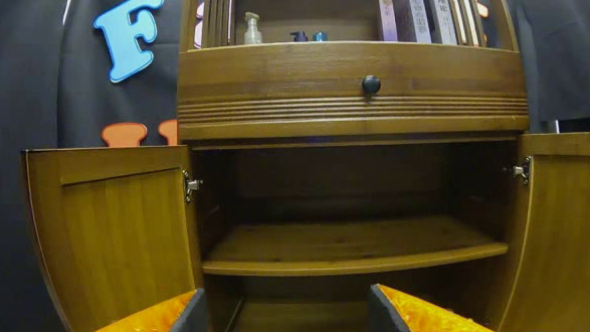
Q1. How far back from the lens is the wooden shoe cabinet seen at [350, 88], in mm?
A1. I'd estimate 413 millimeters.

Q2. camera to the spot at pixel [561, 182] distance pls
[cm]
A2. The depth is 31.8 centimeters.

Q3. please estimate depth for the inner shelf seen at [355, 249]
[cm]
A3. 53.0 centimeters from the camera.

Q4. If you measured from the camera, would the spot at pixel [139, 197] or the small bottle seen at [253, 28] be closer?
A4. The spot at pixel [139, 197] sits closer.

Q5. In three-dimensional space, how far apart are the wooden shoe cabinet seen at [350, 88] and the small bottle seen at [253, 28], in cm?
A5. Close to 42.4 centimeters.

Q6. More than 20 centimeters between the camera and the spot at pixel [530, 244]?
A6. yep

